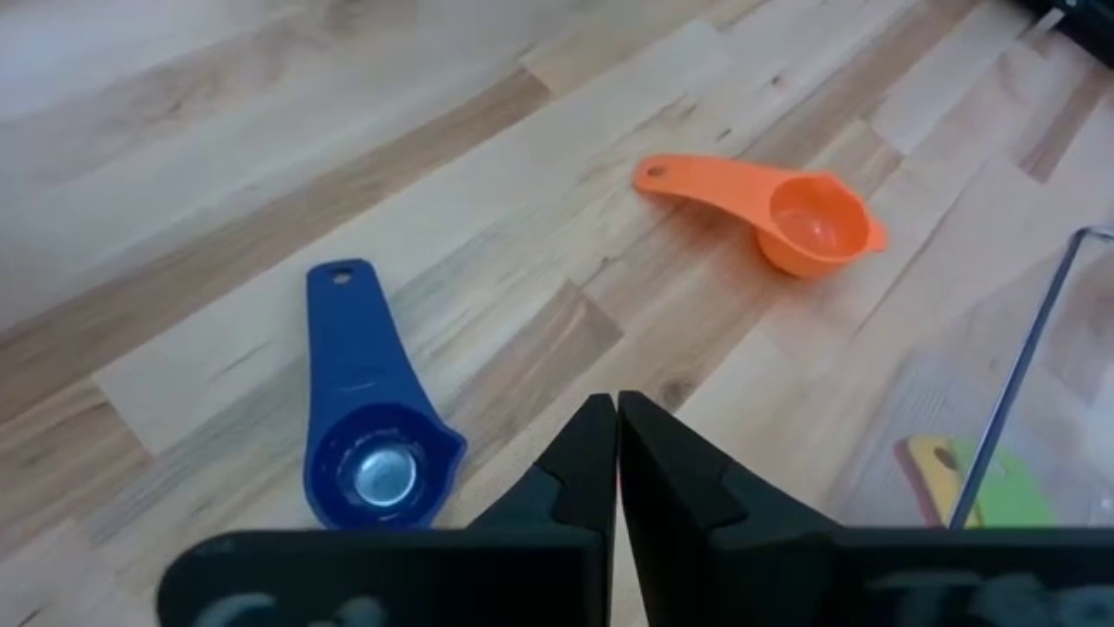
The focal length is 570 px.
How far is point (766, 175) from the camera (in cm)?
31.2
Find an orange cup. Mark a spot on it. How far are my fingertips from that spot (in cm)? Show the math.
Where the fingertips would meet: at (614, 418), depth ≈ 11.0 cm
Orange cup: at (818, 229), depth ≈ 32.0 cm
Ahead = object depth - fingertip depth = 32.0 - 11.0 = 21.0 cm
Right of the fingertips ≈ 13.6 cm
Down from the fingertips ≈ -7.1 cm
Distance = √(ahead² + right² + down²) = √(21.0² + 13.6² + (-7.1)²) = 26.0 cm
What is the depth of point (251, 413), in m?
0.227
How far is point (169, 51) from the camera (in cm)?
29.1
